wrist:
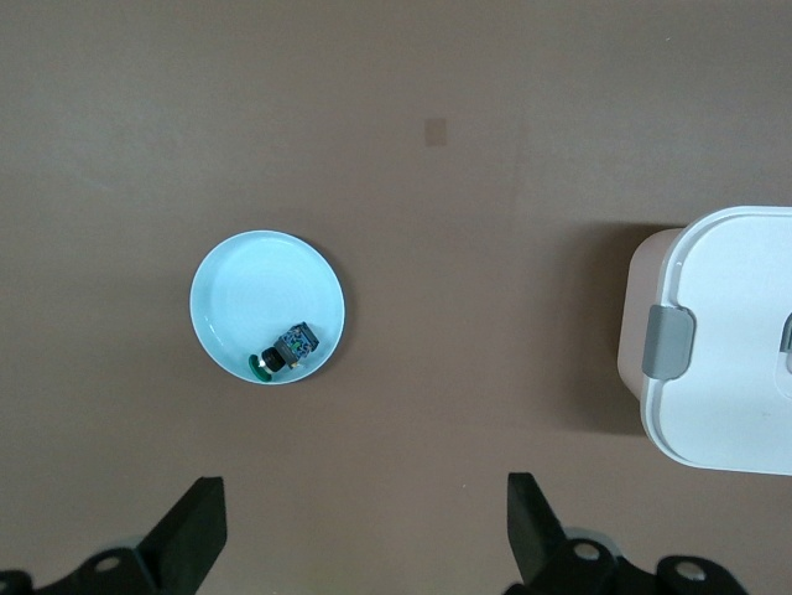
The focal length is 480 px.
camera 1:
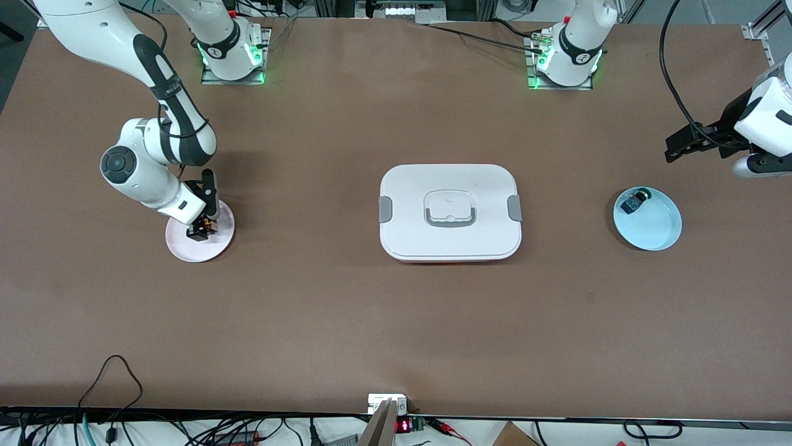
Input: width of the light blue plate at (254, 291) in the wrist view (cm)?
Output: around 18.5 centimeters
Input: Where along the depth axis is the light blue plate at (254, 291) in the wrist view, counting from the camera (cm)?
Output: around 57.5 centimeters
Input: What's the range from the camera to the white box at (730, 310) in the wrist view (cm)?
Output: around 40.1 centimeters
